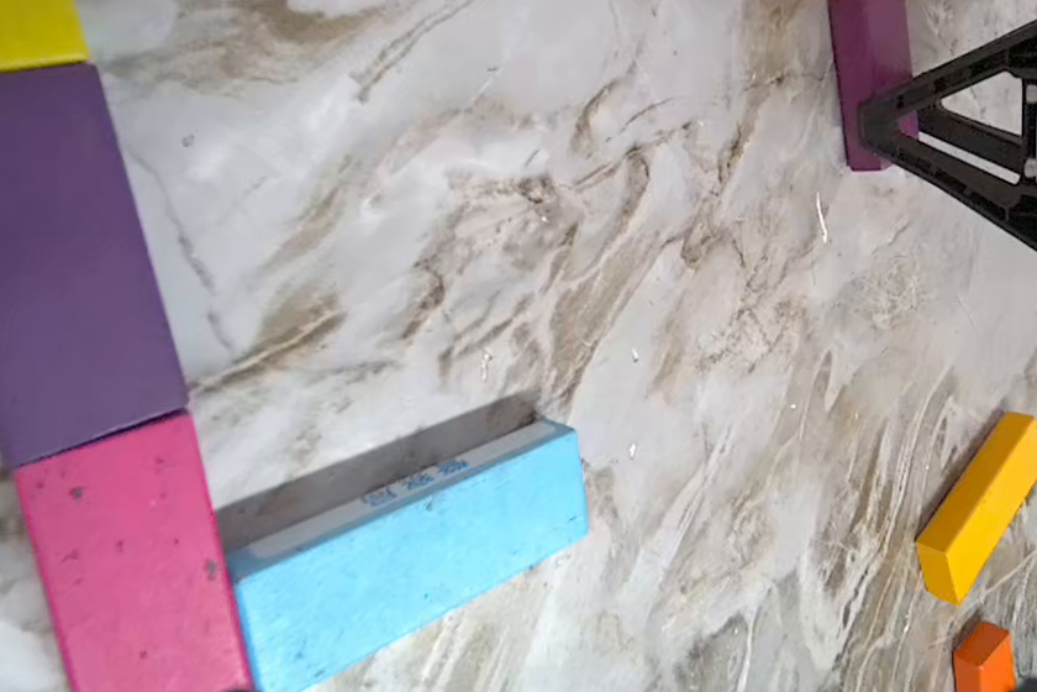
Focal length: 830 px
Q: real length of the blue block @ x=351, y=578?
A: 8.3 centimetres
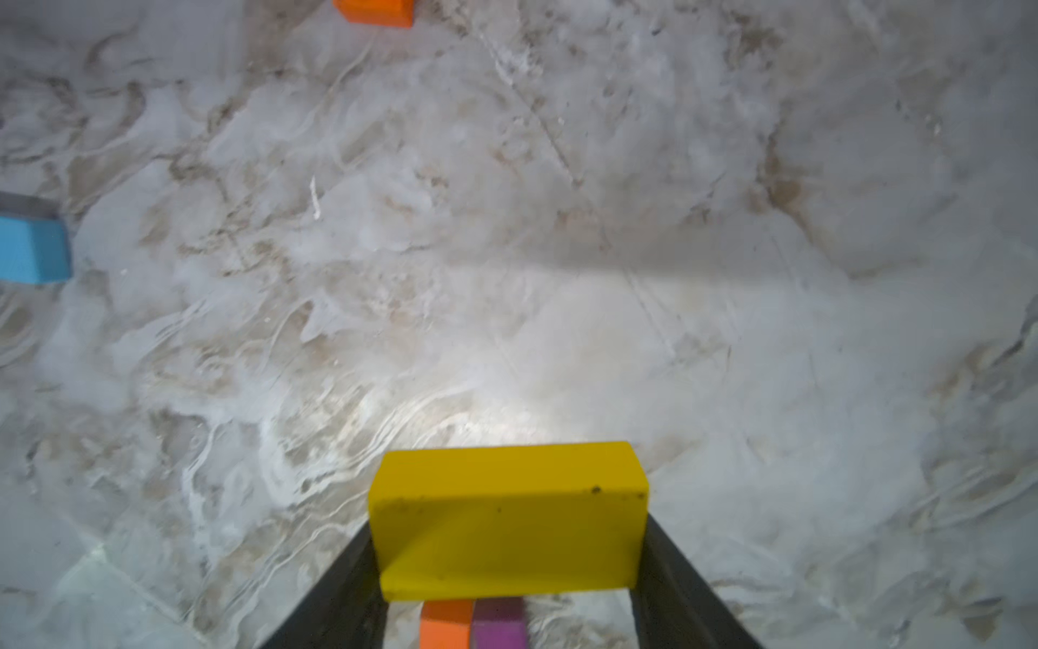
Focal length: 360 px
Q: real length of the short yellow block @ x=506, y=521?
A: 6.0 centimetres
